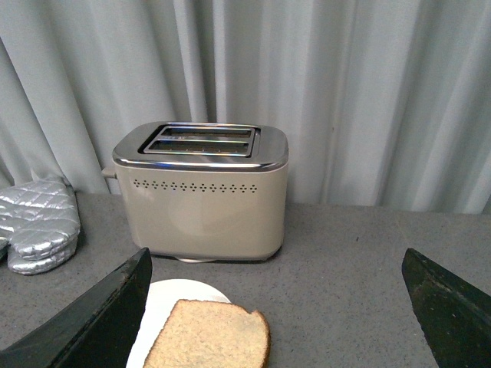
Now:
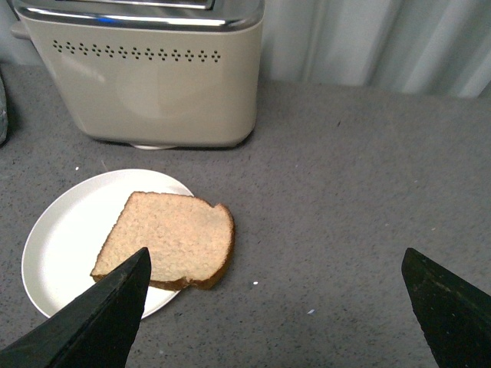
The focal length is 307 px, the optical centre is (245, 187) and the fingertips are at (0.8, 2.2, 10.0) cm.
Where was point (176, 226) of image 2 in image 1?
[217, 331]
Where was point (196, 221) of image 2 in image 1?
[235, 326]
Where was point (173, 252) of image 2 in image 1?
[215, 356]
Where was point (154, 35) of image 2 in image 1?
[207, 175]
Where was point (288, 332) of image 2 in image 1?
out of view
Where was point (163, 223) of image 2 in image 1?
[204, 328]
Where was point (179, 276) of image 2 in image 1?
out of view
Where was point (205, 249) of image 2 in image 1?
[243, 353]
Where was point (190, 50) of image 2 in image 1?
[234, 184]
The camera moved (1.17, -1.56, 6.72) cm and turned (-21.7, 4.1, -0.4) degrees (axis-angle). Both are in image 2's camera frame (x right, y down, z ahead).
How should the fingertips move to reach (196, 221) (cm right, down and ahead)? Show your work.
Match in image 1: (235, 326)
Lens distortion: small, but the shift is too small to rely on once the turn is undone
Depth by eye ≈ 32.0 cm
Right of the camera = (x − centre x) × depth / focal length = (196 − 245) × 32.0 / 307 = -5.1 cm
Down from the camera = (y − centre y) × depth / focal length = (221 − 187) × 32.0 / 307 = 3.5 cm
From the fingertips = (right, down, depth) − fingertips = (-5.1, 3.5, 32.0) − (0.8, 2.2, 10.0) = (-5.9, 1.3, 22.0) cm
If I closed now, would that point be between the fingertips? no
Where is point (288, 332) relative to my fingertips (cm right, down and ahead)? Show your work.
Match in image 1: out of view, so can't triangulate
Depth by eye ≈ 28.6 cm
Right of the camera = (x − centre x) × depth / focal length = (288 − 245) × 28.6 / 307 = 4.0 cm
Down from the camera = (y − centre y) × depth / focal length = (332 − 187) × 28.6 / 307 = 13.5 cm
From the fingertips = (right, down, depth) − fingertips = (4.0, 13.5, 28.6) − (0.8, 2.2, 10.0) = (3.2, 11.3, 18.6) cm
If I closed now, would that point be between the fingertips? no
